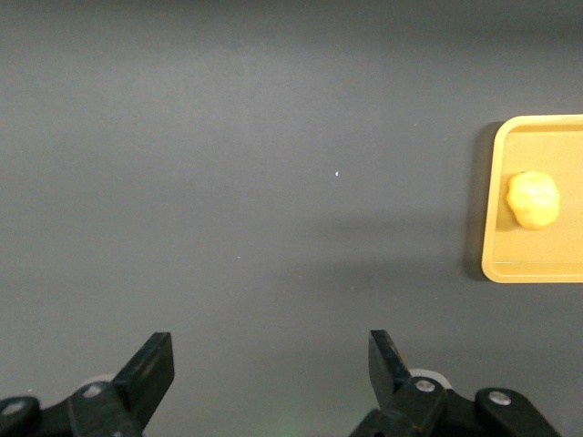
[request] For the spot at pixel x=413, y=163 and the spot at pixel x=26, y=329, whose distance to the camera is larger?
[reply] The spot at pixel x=26, y=329.
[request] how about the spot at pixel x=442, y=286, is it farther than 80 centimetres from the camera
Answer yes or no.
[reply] No.
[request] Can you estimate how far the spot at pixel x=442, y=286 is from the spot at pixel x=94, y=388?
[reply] Approximately 60.1 centimetres.
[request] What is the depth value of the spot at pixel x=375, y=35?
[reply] Approximately 52.5 centimetres.
